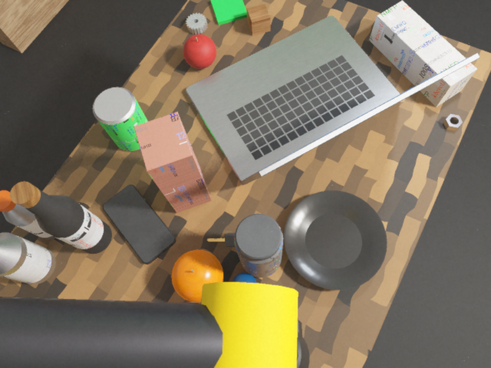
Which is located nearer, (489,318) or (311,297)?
(311,297)

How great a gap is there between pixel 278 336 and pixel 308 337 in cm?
36.9

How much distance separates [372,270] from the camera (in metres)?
0.66

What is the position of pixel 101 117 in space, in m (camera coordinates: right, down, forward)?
(-0.241, -0.111, 0.691)

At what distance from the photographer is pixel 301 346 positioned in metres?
0.41

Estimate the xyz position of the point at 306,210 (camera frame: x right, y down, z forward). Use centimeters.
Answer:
(10.5, 4.6, 71.1)

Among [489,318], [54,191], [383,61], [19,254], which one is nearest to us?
[19,254]

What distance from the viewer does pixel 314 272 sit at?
673 mm

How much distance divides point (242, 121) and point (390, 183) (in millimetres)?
295

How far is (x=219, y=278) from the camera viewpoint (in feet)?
2.09

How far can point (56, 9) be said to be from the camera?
1.81 metres

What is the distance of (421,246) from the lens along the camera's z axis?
1361 millimetres

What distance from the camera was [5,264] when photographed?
0.60 metres

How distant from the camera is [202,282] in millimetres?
620

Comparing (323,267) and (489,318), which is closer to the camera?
(323,267)

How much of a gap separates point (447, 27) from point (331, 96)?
3.908 feet

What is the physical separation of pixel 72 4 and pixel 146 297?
1633 millimetres
